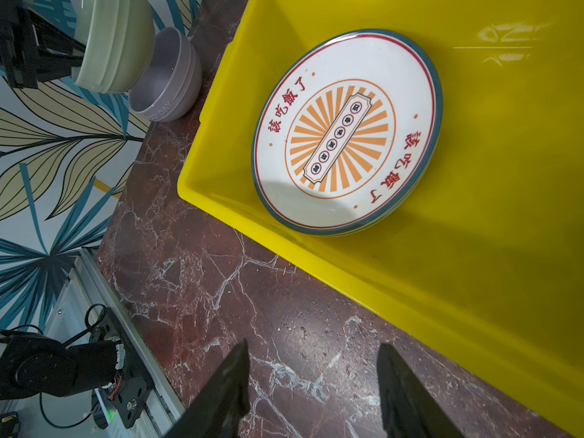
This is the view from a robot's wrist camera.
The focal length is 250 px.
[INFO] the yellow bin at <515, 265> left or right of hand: right
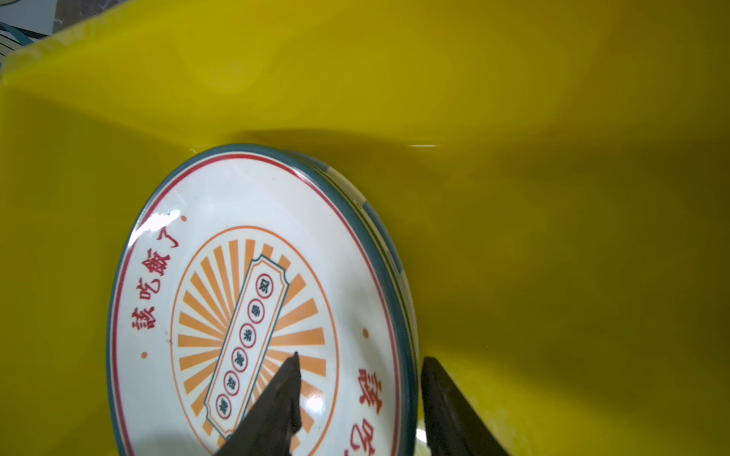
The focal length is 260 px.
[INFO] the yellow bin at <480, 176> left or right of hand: right
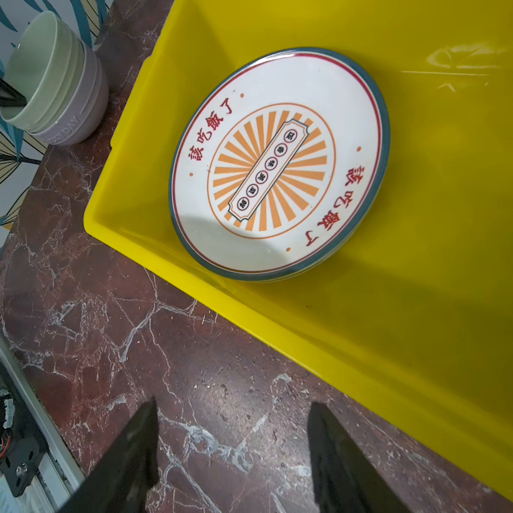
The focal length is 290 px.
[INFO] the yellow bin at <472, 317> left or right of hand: right
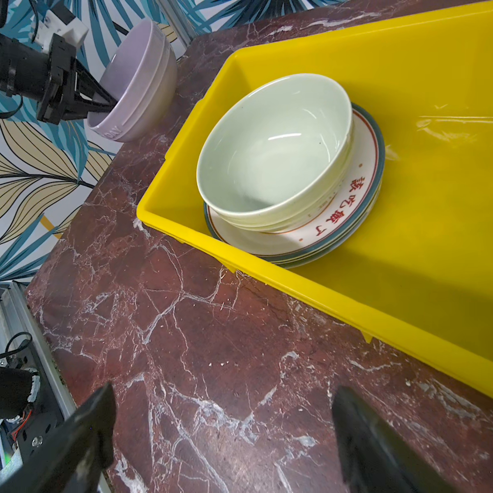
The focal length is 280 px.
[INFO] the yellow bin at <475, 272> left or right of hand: right
